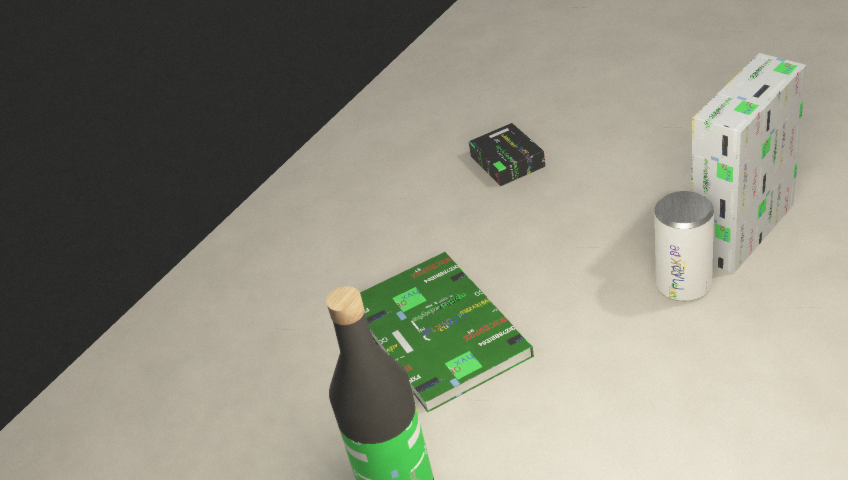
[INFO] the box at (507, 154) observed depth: 4.8 feet.
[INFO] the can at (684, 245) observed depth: 3.9 feet.
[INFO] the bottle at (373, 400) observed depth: 3.1 feet.
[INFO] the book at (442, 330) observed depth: 4.1 feet.
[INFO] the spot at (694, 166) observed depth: 4.0 feet.
